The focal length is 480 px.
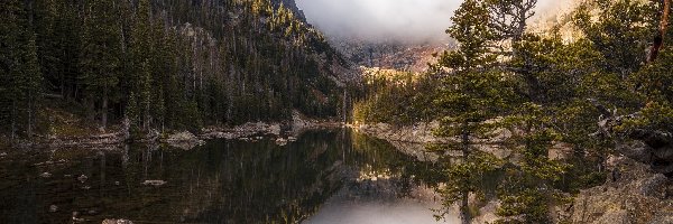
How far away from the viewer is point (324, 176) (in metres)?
68.9

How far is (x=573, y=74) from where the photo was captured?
75.0ft

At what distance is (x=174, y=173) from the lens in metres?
54.4

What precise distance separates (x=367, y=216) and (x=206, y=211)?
16085 mm

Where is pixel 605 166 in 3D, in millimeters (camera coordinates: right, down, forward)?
(21238, 4301, 38281)

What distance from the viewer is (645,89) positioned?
25.5 metres

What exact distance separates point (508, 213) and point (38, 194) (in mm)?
33704

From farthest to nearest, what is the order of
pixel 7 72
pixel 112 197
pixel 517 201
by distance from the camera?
pixel 7 72
pixel 112 197
pixel 517 201

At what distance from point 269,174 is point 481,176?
94.0 feet

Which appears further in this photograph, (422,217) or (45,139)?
(45,139)

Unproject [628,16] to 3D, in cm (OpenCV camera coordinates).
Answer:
(1727, -567, 2862)

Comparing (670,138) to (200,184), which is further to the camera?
(200,184)

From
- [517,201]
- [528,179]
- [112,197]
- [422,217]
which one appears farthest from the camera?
[422,217]

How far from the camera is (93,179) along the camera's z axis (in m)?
45.6

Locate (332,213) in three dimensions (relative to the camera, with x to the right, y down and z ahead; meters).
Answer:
(-0.38, 9.93, 47.38)

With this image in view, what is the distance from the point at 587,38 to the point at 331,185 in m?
38.7

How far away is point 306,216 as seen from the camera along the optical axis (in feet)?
145

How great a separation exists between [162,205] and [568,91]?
29577mm

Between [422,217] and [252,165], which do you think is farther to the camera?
[252,165]

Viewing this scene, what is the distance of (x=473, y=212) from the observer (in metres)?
38.6

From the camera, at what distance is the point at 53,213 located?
103 ft

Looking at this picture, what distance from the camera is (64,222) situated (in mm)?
29438

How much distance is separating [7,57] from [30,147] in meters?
13.9
